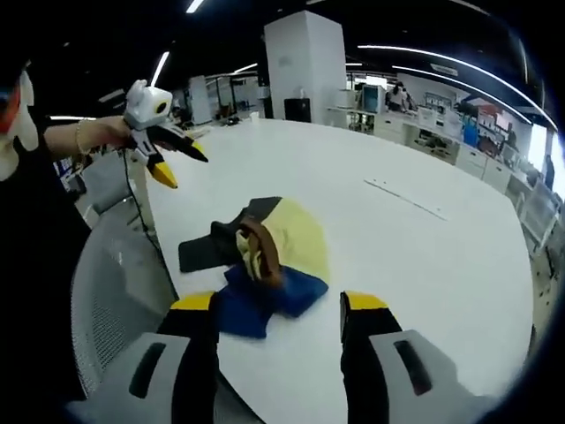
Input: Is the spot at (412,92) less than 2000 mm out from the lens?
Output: nope
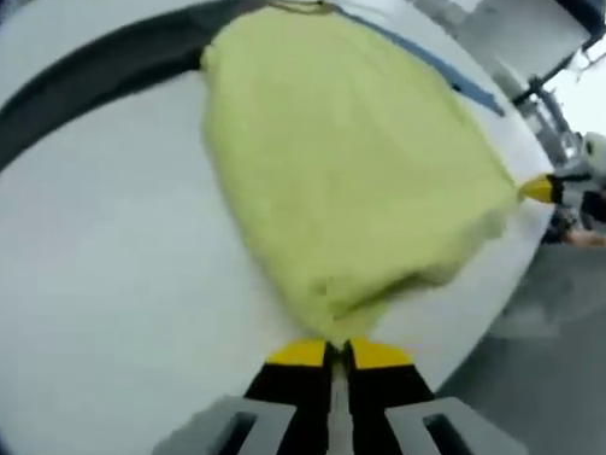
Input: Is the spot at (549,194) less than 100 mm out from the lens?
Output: nope
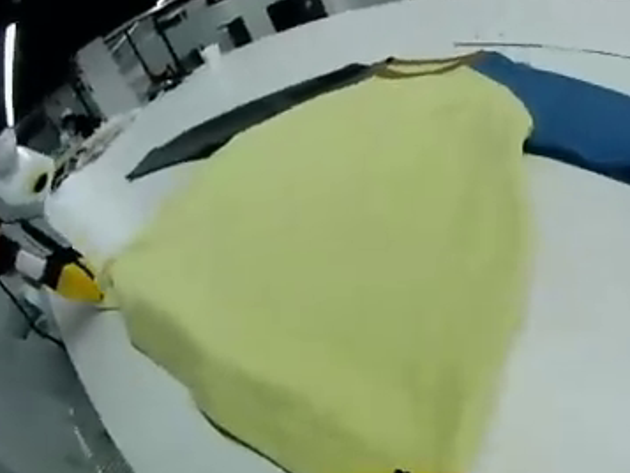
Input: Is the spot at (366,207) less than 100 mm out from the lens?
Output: nope
